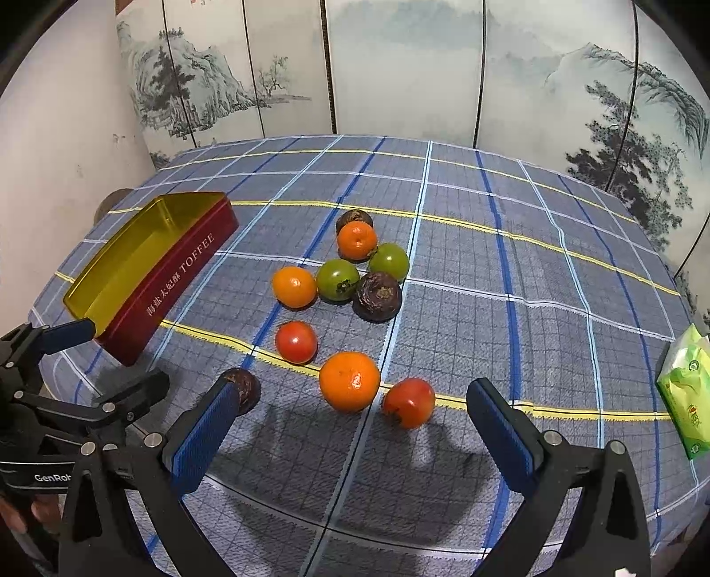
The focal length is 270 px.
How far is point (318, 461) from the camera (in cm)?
15.5
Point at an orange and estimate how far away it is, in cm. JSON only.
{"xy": [349, 377], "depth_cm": 16.1}
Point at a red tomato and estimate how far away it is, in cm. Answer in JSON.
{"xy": [297, 341], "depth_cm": 18.8}
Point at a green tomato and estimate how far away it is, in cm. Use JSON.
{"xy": [390, 259], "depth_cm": 22.7}
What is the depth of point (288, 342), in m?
0.188
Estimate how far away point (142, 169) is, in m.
1.298
